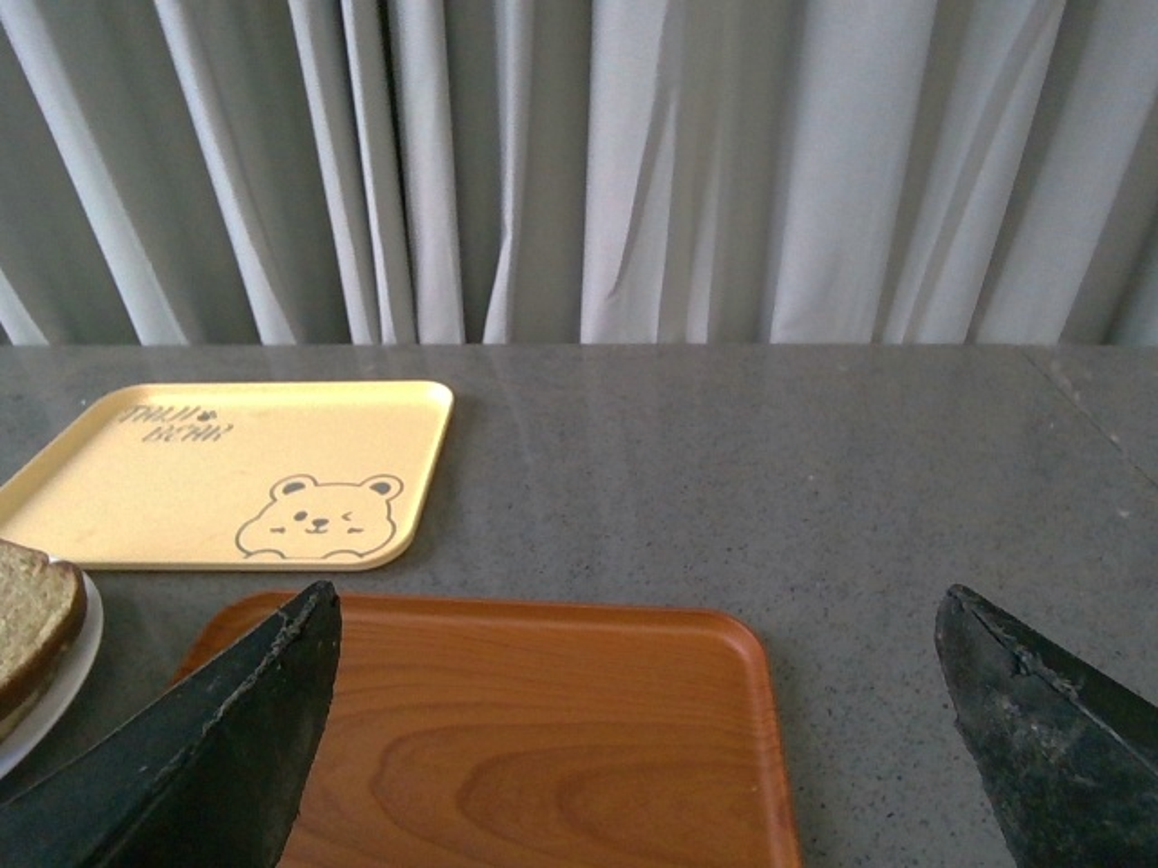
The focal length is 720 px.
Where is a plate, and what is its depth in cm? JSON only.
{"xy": [236, 478], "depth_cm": 53.3}
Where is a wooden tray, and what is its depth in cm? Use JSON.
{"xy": [503, 733], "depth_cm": 34.9}
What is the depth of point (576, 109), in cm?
59.3
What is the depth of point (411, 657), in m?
0.388
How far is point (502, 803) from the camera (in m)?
0.320
